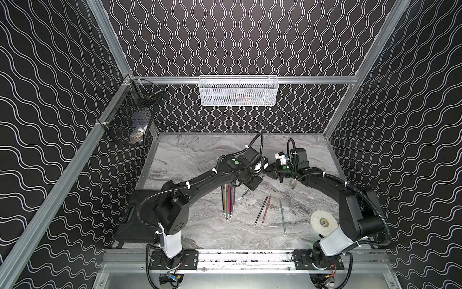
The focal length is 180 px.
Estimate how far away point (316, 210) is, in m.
0.899
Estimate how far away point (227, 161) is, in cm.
60.4
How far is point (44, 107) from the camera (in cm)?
52.4
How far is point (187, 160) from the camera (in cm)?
109.2
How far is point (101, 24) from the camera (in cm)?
74.5
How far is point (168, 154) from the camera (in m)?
1.121
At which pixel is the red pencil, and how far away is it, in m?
(270, 196), 0.949 m
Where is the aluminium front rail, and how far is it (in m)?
(129, 261), 0.778 m
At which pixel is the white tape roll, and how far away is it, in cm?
(323, 221), 86.3 cm
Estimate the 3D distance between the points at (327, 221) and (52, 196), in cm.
105.3
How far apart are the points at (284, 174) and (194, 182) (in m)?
0.449
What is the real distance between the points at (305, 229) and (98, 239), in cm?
89.8
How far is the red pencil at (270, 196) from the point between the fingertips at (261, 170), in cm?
16.6
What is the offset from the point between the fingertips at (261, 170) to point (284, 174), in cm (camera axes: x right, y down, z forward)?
9.0, 0.9, -8.7
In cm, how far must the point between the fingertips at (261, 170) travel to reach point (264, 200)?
16.6
